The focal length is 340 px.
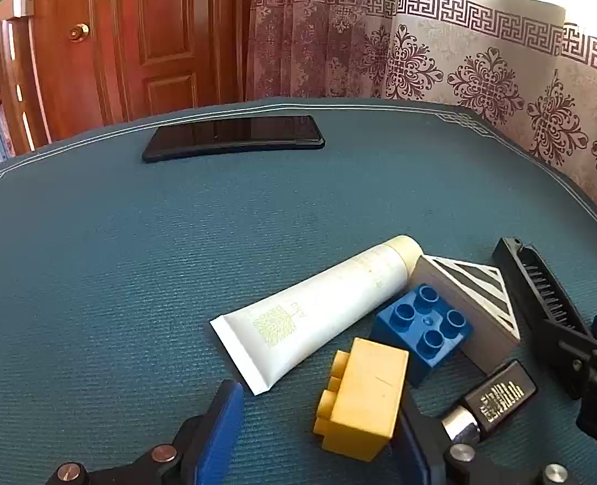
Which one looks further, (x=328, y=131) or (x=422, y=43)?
(x=422, y=43)

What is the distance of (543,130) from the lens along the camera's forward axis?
1.112ft

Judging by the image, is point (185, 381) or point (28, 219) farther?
point (28, 219)

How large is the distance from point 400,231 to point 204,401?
15.0cm

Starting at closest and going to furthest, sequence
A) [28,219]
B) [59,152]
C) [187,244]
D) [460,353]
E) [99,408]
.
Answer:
[99,408], [460,353], [187,244], [28,219], [59,152]

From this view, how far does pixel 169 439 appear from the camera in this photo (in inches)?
4.06

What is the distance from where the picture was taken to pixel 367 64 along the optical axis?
0.651m

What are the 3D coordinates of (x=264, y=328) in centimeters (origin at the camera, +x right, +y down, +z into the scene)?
(-1.4, 3.4, 13.0)

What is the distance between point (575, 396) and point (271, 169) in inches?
9.93

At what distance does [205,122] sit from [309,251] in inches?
8.64

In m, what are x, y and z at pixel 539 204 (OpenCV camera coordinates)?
(0.223, -0.046, 0.257)

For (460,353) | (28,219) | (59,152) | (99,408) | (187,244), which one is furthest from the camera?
(59,152)

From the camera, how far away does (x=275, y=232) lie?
0.200 meters

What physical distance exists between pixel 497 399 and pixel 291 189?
186mm

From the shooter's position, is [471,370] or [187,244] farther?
[187,244]

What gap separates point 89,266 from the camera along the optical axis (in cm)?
17.6

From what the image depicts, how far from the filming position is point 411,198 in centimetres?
23.7

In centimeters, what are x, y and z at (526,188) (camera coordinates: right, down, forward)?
(22.4, -6.4, 27.9)

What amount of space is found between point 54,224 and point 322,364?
22.6 centimetres

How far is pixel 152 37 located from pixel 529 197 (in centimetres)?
118.8

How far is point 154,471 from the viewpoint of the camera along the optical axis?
0.061 metres

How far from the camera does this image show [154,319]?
0.483 feet

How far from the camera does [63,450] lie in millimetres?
92
